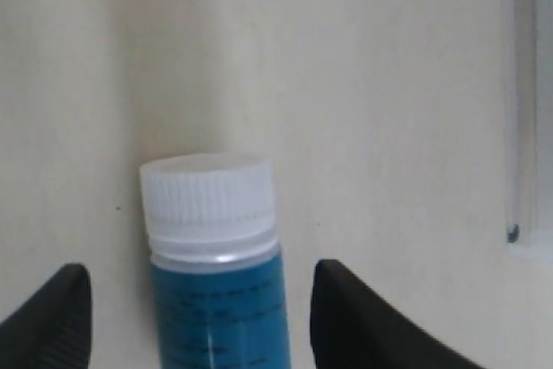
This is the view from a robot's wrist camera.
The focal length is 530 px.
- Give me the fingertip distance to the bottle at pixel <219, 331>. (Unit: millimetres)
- About 19 mm straight-line.
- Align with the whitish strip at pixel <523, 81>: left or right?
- I'm going with right.
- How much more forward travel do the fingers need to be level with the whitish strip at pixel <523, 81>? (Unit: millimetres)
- Close to 140 mm.
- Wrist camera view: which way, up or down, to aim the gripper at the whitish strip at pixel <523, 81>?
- Up in the wrist-cam view.
